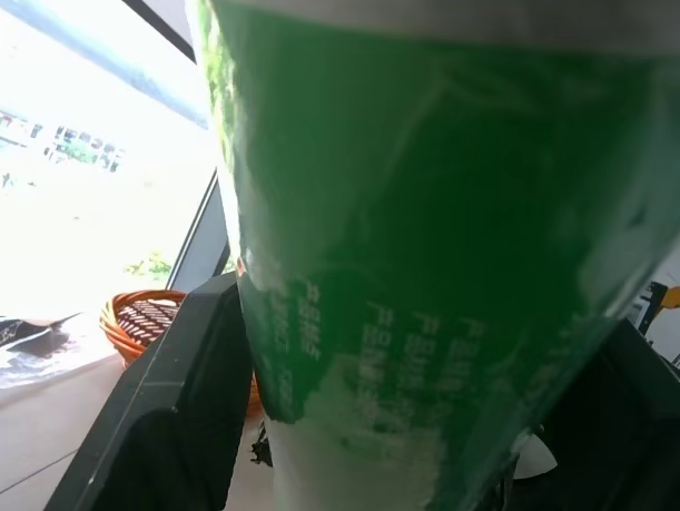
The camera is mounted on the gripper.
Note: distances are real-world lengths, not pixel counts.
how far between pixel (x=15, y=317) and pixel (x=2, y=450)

23.5cm

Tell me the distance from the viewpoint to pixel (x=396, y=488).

6.8cm

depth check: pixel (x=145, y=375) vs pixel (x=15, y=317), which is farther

pixel (x=15, y=317)

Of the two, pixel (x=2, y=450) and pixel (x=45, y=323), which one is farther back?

pixel (x=45, y=323)

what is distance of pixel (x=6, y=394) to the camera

41.1cm

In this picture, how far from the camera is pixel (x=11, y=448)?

35.6cm

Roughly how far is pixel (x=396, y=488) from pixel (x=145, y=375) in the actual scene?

4.1cm

